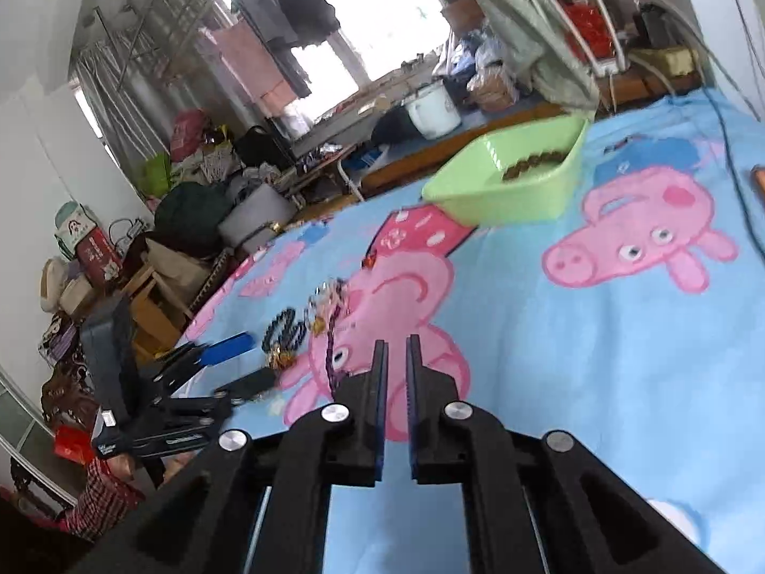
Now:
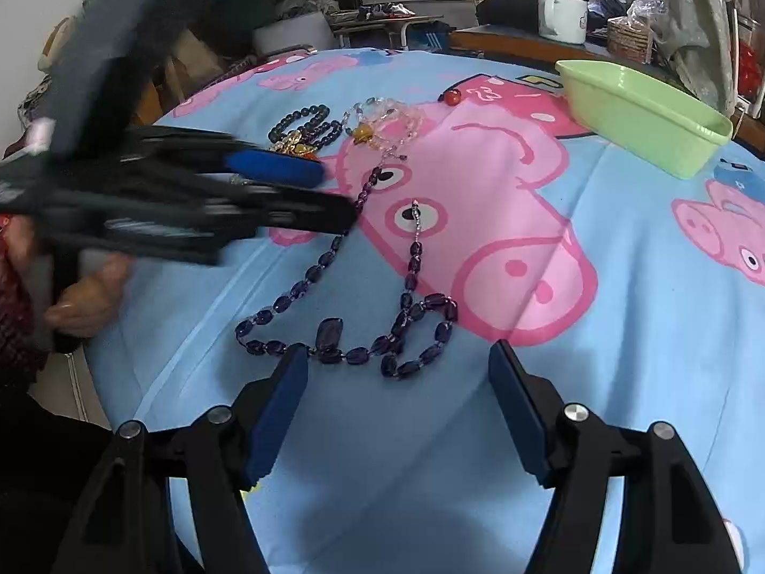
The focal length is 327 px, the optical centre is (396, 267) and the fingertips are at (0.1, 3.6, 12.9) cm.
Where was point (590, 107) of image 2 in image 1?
[461, 213]
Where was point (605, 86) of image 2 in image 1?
[457, 196]
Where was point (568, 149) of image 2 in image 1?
[454, 263]
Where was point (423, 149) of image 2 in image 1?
[356, 323]
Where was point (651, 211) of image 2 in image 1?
[521, 281]
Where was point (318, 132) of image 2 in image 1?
[291, 336]
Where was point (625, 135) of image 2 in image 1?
[497, 216]
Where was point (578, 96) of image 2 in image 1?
[449, 210]
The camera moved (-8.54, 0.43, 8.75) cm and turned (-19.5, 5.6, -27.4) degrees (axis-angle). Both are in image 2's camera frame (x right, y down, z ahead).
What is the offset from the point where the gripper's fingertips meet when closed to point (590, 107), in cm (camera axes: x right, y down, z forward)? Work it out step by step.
Same point in image 1: (461, 213)
Lens distortion: too large to triangulate
Depth by eye ~ 22.2 cm
Right of the camera ~ 16.7 cm
Down from the camera ~ -13.8 cm
From the fingertips = (right, down, depth) - fingertips = (16.7, -13.8, 22.2) - (0.1, 3.6, 12.9) = (16.6, -17.4, 9.3) cm
Between the fingers? no
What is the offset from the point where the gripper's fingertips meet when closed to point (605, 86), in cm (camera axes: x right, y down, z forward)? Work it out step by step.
Same point in image 1: (457, 196)
Lens distortion: too large to triangulate
Depth by eye ~ 19.0 cm
Right of the camera ~ 16.4 cm
Down from the camera ~ -14.3 cm
From the fingertips = (right, down, depth) - fingertips = (16.4, -14.3, 19.0) - (0.1, 3.6, 12.9) = (16.3, -17.9, 6.1) cm
Between the fingers? no
